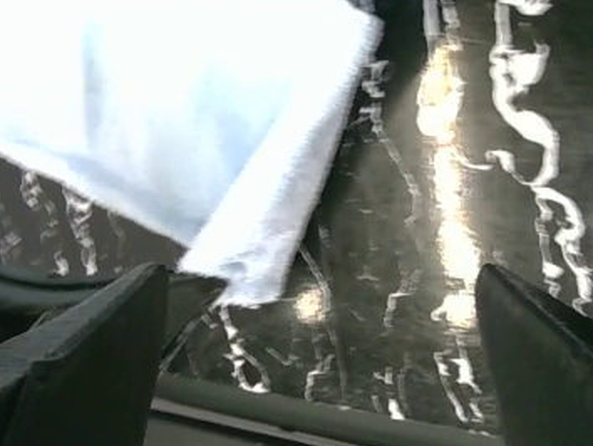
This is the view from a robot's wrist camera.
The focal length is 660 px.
Operator: Does the camera see the spot at pixel x=369, y=431 from a shorter distance than the spot at pixel x=391, y=143?
Robot: nope
Operator: Which is the far one, the spot at pixel x=330, y=344 or the spot at pixel x=52, y=270?
Robot: the spot at pixel x=52, y=270
Operator: what is distance of the spot at pixel x=20, y=420 to the camera
Say it as you would aloud.
Robot: eight centimetres
Operator: How far is the spot at pixel x=369, y=431 to the spot at pixel x=20, y=420? Say it as you would aloud.
Robot: thirty-six centimetres
Operator: From where this photo was taken, how far away is the spot at pixel x=379, y=356? Say it as you would aloud.
Robot: thirty-eight centimetres
Operator: Tell me the distance from the camera to the spot at pixel x=387, y=351. Say it as you would aloud.
Robot: thirty-eight centimetres
